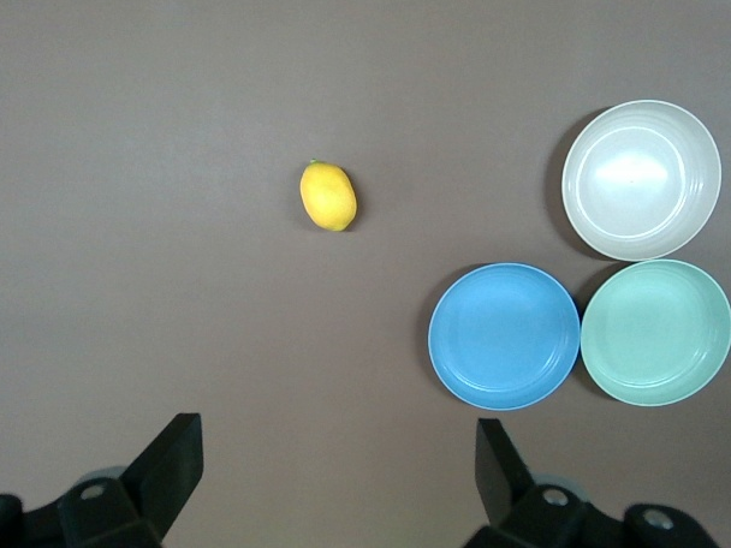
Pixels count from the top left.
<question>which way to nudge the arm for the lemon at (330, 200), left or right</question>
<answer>left</answer>
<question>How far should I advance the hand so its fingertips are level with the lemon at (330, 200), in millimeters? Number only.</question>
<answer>398</answer>
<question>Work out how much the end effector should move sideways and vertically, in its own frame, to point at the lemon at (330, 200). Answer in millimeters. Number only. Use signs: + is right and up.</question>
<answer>-37, 104</answer>
